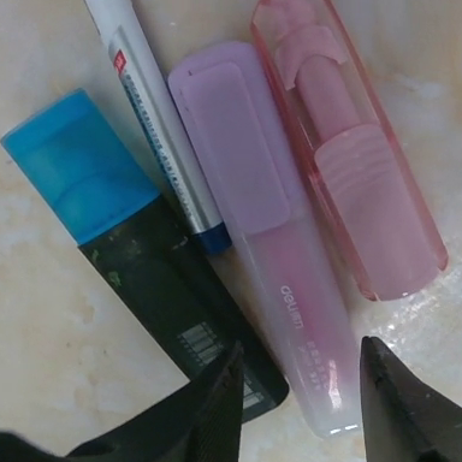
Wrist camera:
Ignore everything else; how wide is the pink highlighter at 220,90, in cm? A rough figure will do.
2 cm
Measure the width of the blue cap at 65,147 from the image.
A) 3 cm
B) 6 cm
A)
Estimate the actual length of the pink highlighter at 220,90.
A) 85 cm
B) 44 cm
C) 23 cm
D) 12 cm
D)
